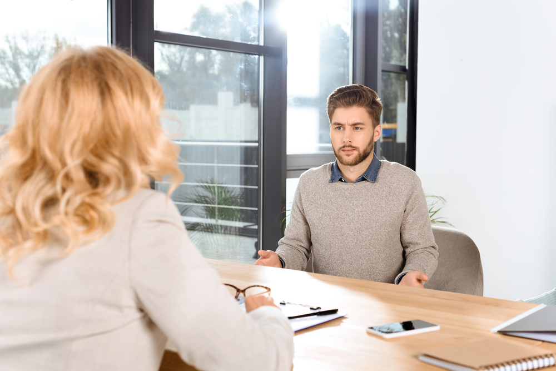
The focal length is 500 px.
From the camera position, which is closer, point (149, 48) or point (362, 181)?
point (362, 181)

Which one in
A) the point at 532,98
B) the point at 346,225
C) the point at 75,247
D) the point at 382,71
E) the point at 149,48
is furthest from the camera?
the point at 382,71

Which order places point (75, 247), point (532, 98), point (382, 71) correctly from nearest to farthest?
point (75, 247) → point (532, 98) → point (382, 71)

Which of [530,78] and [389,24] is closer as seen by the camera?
[530,78]

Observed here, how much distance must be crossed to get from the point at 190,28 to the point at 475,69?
209 cm

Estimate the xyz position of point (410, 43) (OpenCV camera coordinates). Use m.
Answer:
(1.16, -1.25, 4.41)

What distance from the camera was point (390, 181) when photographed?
2.23 m

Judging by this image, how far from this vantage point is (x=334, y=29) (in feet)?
13.2

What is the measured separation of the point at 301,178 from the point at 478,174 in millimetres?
1855

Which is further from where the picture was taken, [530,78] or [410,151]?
[410,151]

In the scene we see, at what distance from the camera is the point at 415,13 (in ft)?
14.3

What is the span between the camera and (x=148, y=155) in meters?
0.82

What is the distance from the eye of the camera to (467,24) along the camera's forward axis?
3.75 metres

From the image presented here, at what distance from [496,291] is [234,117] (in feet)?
7.43

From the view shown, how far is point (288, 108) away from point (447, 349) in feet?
9.40

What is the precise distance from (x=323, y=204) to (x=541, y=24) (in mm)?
2205

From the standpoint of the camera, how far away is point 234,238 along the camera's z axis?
3473 millimetres

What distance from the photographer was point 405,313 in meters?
1.31

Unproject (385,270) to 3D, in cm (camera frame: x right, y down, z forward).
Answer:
(47, 37, 219)

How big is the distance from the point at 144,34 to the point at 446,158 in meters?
2.40

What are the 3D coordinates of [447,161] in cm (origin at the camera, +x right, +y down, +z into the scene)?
(131, -18, 388)

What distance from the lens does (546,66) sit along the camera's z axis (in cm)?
334

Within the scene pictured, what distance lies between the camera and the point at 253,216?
11.7 feet
